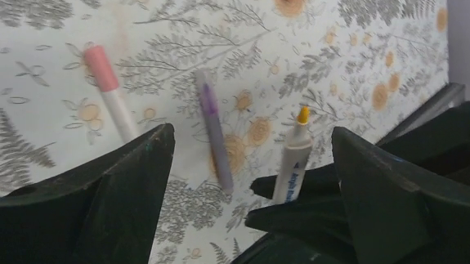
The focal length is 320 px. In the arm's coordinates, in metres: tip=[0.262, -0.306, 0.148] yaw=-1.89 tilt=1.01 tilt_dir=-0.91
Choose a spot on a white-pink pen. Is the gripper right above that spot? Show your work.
White-pink pen: at (96, 60)
Where the gripper would land: (143, 104)
Gap right in the picture ≈ -0.034 m
Gap up in the picture ≈ 0.033 m
Picture right, in the arm's axes = (cos(yaw), sin(yaw)) = (cos(-1.89), sin(-1.89)) = (-0.314, -0.949)
Picture up, in the arm's axes = (-sin(yaw), cos(yaw)) = (0.949, -0.314)
Move = gap right × picture right + gap up × picture up = -0.034 × (-0.314, -0.949) + 0.033 × (0.949, -0.314) = (0.042, 0.022) m
Goal = tip + move = (0.262, -0.306) + (0.042, 0.022) = (0.304, -0.284) m
Length of the move = √(0.042² + 0.022²) = 0.047 m
Lined up (within 0.02 m)? 0.047 ≥ 0.02, so no
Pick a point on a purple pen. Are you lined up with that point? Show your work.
Purple pen: at (208, 97)
Where the gripper would land: (143, 104)
Gap right in the picture ≈ 0.054 m
Gap up in the picture ≈ 0.002 m
Picture right, in the arm's axes = (cos(yaw), sin(yaw)) = (cos(-1.89), sin(-1.89)) = (-0.314, -0.949)
Picture up, in the arm's axes = (-sin(yaw), cos(yaw)) = (0.949, -0.314)
Move = gap right × picture right + gap up × picture up = 0.054 × (-0.314, -0.949) + 0.002 × (0.949, -0.314) = (-0.015, -0.052) m
Goal = tip + move = (0.262, -0.306) + (-0.015, -0.052) = (0.247, -0.358) m
Length of the move = √((-0.015)² + (-0.052)²) = 0.054 m
Lined up (within 0.02 m)? 0.054 ≥ 0.02, so no
